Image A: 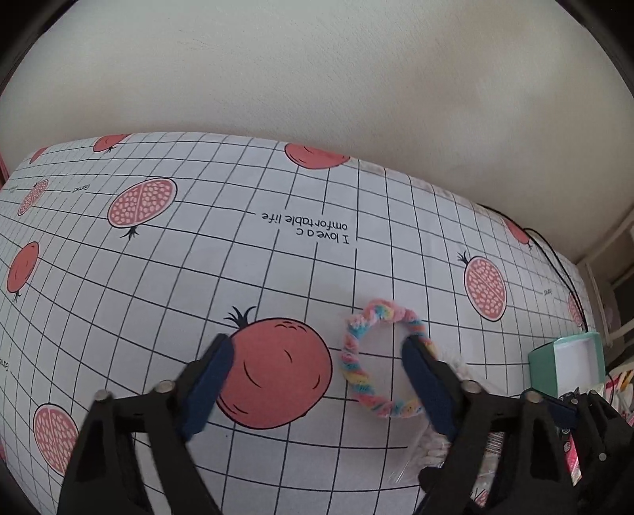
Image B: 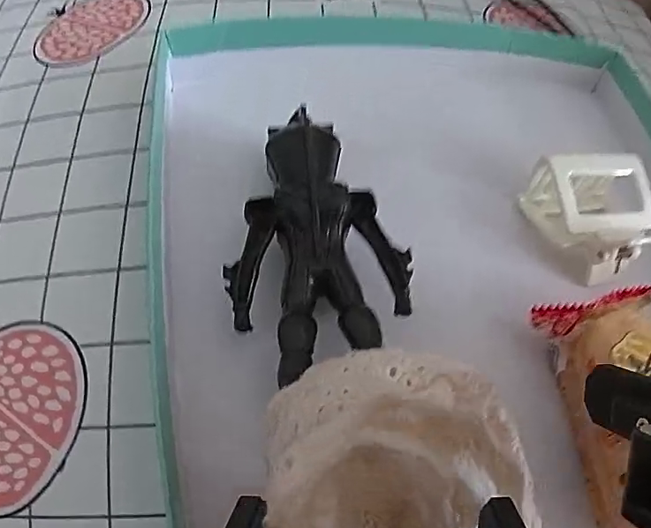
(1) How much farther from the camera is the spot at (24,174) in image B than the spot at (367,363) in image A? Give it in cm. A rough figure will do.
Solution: 8 centimetres
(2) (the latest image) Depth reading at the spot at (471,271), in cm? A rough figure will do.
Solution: 22 centimetres
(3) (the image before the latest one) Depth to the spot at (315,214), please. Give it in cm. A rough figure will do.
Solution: 19 centimetres
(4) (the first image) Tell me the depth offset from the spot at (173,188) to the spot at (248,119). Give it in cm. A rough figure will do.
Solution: 7 centimetres
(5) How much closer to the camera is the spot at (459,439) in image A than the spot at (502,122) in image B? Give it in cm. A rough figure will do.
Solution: 22 centimetres
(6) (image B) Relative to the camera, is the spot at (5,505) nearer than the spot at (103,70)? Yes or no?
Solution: yes
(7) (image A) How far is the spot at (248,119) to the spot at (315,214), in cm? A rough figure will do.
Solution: 17 centimetres
